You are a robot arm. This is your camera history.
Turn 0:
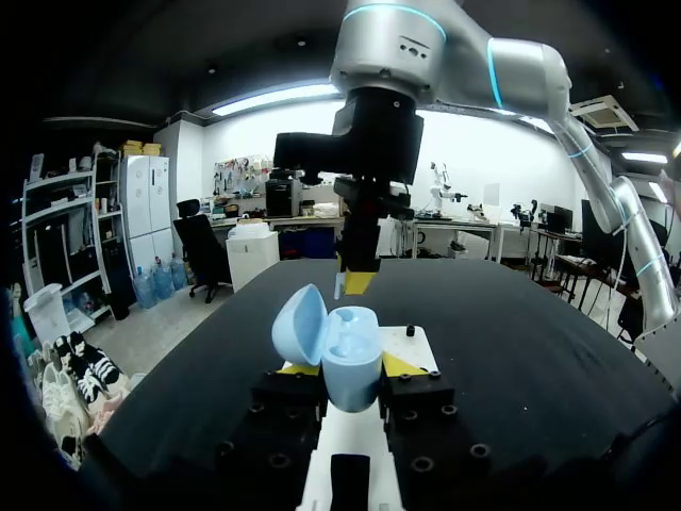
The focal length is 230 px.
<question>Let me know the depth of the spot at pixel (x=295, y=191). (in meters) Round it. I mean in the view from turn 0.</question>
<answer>From the lens, the spot at pixel (x=295, y=191) is about 2.5 meters away.</answer>
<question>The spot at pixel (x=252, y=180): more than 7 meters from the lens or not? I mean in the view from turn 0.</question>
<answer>Nope.</answer>
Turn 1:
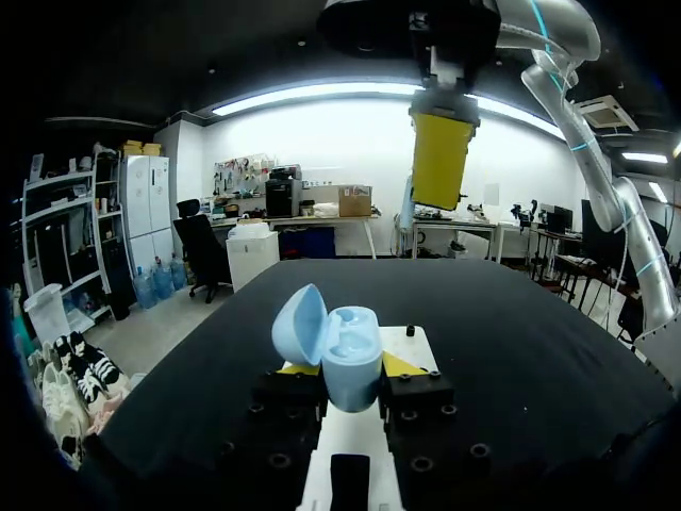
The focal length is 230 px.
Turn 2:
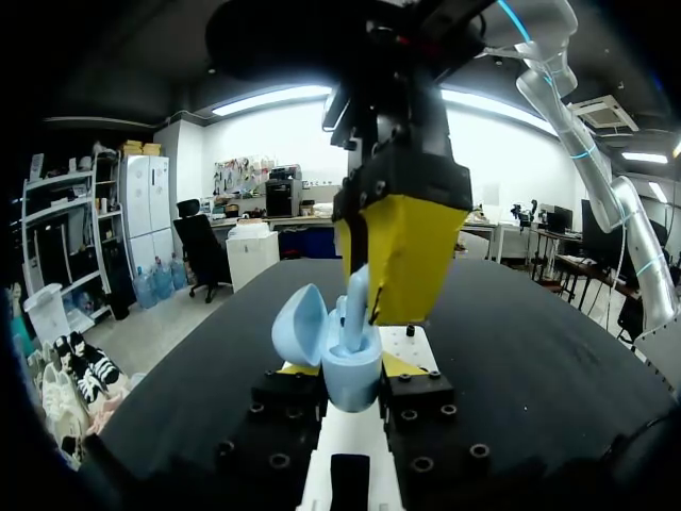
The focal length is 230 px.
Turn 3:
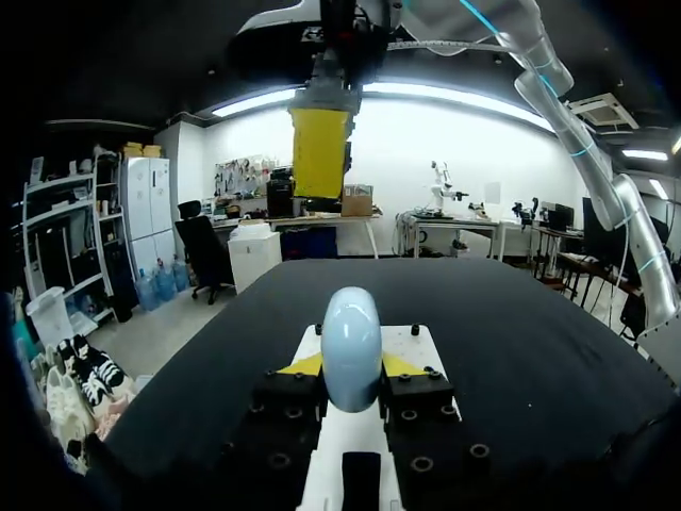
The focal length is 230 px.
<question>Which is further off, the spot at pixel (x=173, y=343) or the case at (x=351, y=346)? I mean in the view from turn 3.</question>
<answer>Between the spot at pixel (x=173, y=343) and the case at (x=351, y=346), the more distant from the lens is the spot at pixel (x=173, y=343).</answer>
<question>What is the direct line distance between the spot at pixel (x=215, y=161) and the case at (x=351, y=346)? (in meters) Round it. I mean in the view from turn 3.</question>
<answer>Straight-line distance, the spot at pixel (x=215, y=161) to the case at (x=351, y=346): 4.0 meters.</answer>
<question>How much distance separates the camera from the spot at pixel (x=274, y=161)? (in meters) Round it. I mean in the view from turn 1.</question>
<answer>From the look of it, the spot at pixel (x=274, y=161) is 2.8 meters from the camera.</answer>
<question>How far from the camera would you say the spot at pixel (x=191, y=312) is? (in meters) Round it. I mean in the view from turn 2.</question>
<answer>The depth of the spot at pixel (x=191, y=312) is 1.8 meters.</answer>
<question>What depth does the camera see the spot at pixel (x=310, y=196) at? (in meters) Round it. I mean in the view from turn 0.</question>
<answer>The camera sees the spot at pixel (x=310, y=196) at a depth of 2.9 meters.</answer>
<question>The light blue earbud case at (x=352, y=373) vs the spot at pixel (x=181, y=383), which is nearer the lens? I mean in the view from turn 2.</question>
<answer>Looking at the light blue earbud case at (x=352, y=373) and the spot at pixel (x=181, y=383), what sits nearer the lens is the light blue earbud case at (x=352, y=373).</answer>
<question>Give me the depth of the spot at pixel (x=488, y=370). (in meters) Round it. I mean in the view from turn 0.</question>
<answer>The spot at pixel (x=488, y=370) has a depth from the camera of 0.2 meters.</answer>
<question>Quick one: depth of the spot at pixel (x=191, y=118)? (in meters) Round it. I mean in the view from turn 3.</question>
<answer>The distance from the camera to the spot at pixel (x=191, y=118) is 2.3 meters.</answer>
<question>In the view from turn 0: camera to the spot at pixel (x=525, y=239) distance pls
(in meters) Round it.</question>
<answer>Looking through the camera, the spot at pixel (x=525, y=239) is about 3.0 meters away.</answer>
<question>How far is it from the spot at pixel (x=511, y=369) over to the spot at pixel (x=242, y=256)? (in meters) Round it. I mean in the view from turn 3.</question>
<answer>The straight-line distance between the spot at pixel (x=511, y=369) and the spot at pixel (x=242, y=256) is 2.2 meters.</answer>
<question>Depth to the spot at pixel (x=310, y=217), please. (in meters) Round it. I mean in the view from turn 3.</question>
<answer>The spot at pixel (x=310, y=217) lies at roughly 2.5 meters from the camera.</answer>
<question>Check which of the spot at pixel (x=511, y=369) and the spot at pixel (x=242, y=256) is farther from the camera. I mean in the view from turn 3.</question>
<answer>When the spot at pixel (x=511, y=369) and the spot at pixel (x=242, y=256) are compared by camera distance, the farther is the spot at pixel (x=242, y=256).</answer>
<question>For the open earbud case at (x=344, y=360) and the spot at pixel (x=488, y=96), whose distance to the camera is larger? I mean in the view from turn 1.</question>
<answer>Between the open earbud case at (x=344, y=360) and the spot at pixel (x=488, y=96), the greater distance from the camera belongs to the spot at pixel (x=488, y=96).</answer>
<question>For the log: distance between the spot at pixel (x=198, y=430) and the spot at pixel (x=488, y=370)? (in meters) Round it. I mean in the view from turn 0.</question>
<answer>The distance from the spot at pixel (x=198, y=430) to the spot at pixel (x=488, y=370) is 0.3 meters.</answer>
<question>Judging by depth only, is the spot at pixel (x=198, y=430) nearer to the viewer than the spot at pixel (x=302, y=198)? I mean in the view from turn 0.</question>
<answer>Yep.</answer>
